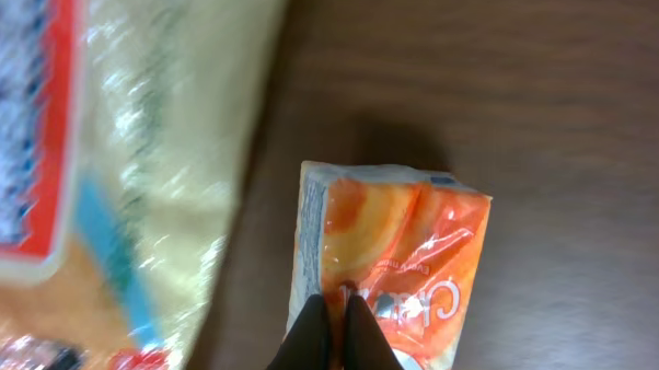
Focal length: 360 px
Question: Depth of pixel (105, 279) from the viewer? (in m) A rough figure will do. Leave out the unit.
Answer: 0.11

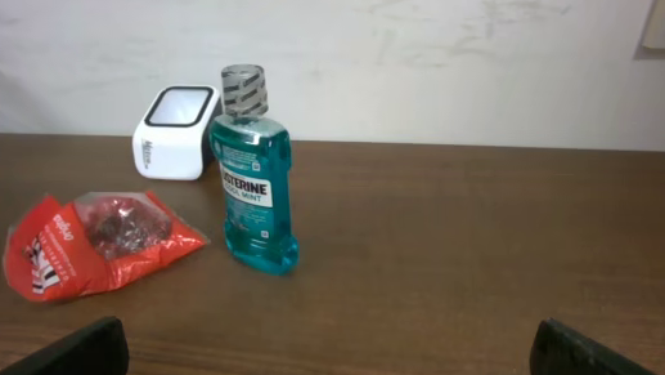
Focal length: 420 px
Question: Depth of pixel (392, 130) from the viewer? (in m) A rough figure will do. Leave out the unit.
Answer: 0.62

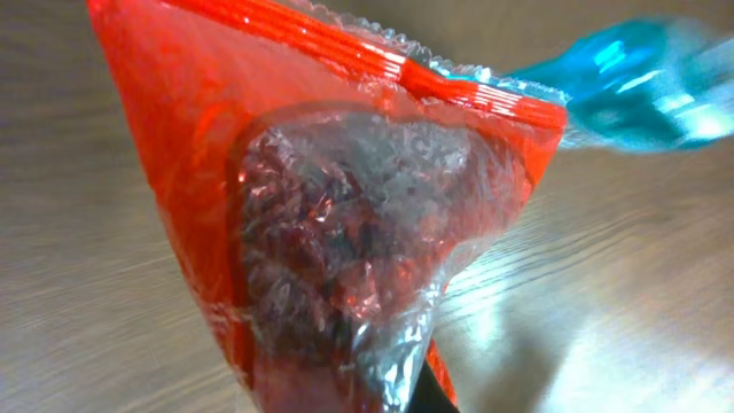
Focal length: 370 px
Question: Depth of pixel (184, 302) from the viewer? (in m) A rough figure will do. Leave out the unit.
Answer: 0.20

